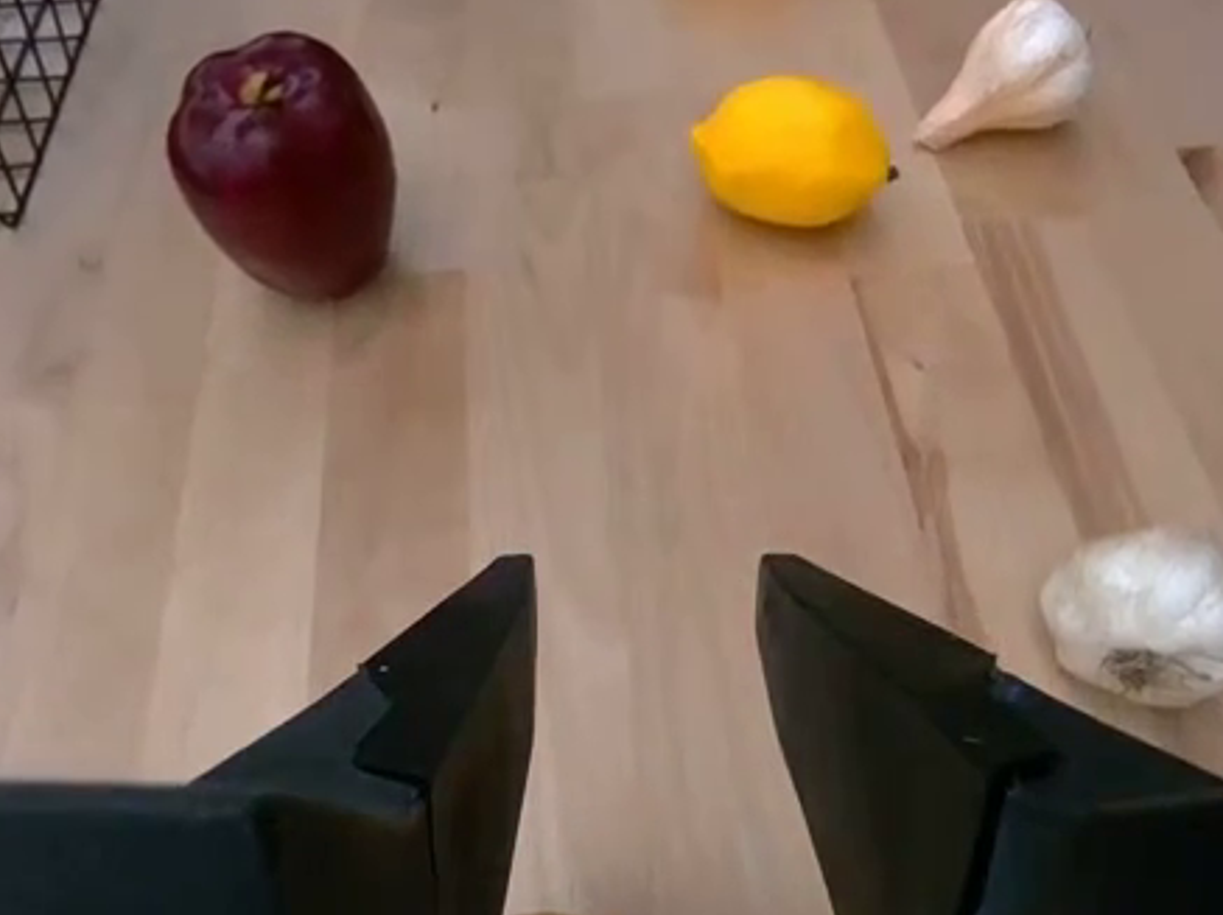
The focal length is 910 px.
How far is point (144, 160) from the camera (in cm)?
37.6
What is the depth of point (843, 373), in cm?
30.9
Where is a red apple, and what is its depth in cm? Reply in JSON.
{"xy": [275, 127], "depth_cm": 27.3}
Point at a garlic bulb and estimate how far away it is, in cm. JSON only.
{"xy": [1148, 608], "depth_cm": 22.2}
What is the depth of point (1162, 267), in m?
0.327
